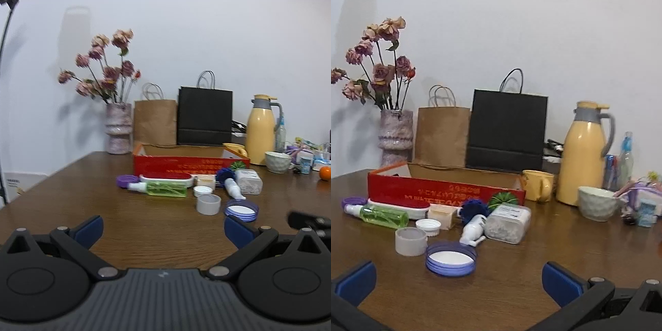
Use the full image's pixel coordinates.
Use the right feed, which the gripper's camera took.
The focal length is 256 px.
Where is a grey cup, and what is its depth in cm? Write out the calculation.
Pixel: (410, 240)
Edges: (394, 241), (427, 241)
Apparent size = 427 - 394 = 33 px
Physical size ~ 4.4 cm
Distance = focal length * physical size / apparent size = 256 * 4.4 / 33 = 34.1 cm
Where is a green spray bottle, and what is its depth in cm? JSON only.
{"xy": [382, 216], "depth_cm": 41.9}
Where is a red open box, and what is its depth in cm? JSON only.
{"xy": [446, 190], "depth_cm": 49.6}
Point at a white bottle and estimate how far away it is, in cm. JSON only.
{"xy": [475, 228], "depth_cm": 39.4}
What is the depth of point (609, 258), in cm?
36.6
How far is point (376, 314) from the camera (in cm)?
21.7
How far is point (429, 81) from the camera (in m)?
0.91
